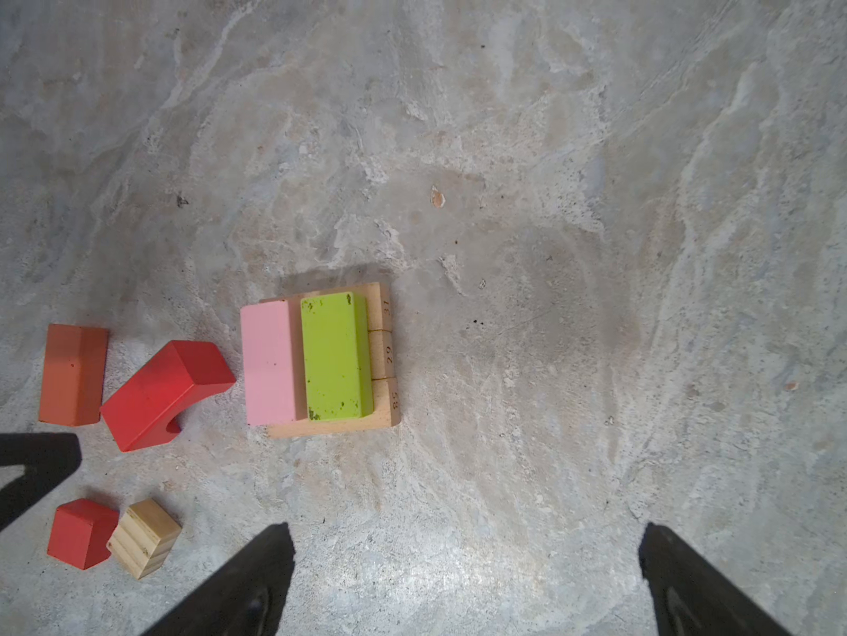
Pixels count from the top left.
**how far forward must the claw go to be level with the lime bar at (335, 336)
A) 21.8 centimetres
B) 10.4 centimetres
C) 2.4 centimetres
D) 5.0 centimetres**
B

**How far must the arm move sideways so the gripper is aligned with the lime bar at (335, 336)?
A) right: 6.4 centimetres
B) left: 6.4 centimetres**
B

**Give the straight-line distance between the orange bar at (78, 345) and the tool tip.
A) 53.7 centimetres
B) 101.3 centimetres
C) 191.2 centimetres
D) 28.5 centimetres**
D

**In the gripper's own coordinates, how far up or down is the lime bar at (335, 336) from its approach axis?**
up: 0.7 centimetres

